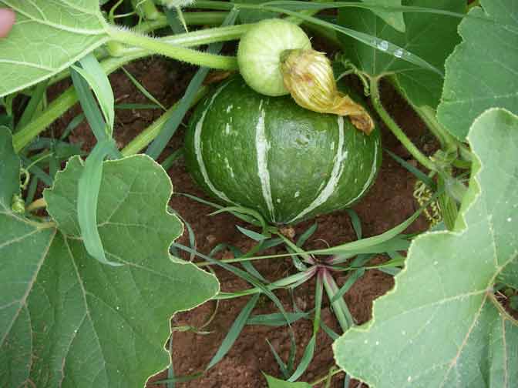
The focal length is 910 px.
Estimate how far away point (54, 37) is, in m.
0.678
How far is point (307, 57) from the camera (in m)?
0.720
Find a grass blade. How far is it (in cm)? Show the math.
Location: (186, 98)
Edges: (152, 157), (235, 11)
Size in pixels = sqrt((235 - 152)^2 + (157 - 11)^2) = 168 px
Actual size: about 15.1 cm
Distance from the camera = focal length * actual size / size in pixels = 910 * 15.1 / 168 = 81.8 cm
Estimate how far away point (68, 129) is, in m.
0.898
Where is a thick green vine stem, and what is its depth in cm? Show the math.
Location: (112, 66)
Edges: (13, 138), (251, 25)
Size in pixels = sqrt((251 - 13)^2 + (138 - 25)^2) = 263 px
Actual size: about 22.4 cm
Distance from the camera = focal length * actual size / size in pixels = 910 * 22.4 / 263 = 77.5 cm
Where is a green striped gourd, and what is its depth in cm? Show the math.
Location: (277, 154)
Edges: (188, 132), (375, 178)
Size in pixels = sqrt((375 - 188)^2 + (178 - 132)^2) = 193 px
Actual size: about 16.4 cm
Distance from the camera = focal length * actual size / size in pixels = 910 * 16.4 / 193 = 77.3 cm
